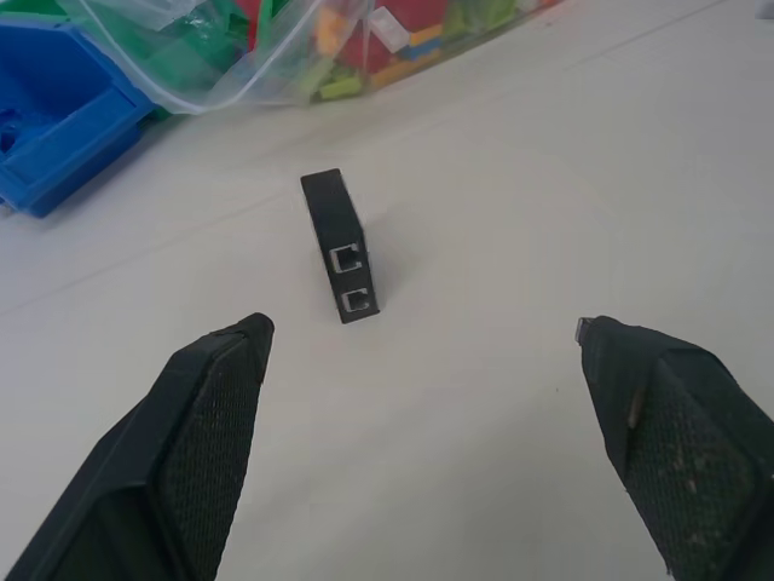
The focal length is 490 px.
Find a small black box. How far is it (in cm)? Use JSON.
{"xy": [334, 217], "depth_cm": 19.6}
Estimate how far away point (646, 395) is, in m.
0.076
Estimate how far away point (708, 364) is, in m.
0.071
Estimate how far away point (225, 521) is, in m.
0.077
